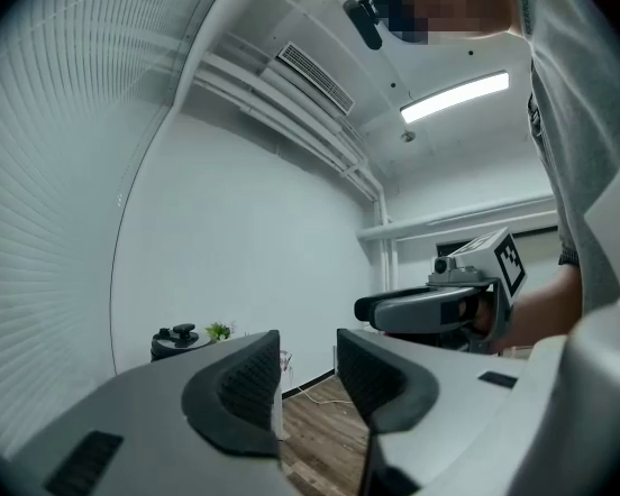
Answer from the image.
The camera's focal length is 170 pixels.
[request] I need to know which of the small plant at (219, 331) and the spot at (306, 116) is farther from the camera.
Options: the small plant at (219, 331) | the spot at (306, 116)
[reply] the spot at (306, 116)
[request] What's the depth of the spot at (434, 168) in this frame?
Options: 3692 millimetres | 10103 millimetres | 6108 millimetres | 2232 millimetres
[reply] 2232 millimetres
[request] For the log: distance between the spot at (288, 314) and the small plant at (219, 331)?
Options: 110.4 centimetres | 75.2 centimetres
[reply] 75.2 centimetres
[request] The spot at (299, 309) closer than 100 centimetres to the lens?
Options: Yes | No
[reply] No
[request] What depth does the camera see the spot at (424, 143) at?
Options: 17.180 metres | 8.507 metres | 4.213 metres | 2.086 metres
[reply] 2.086 metres
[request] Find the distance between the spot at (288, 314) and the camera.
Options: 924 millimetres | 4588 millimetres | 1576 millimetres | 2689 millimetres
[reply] 1576 millimetres
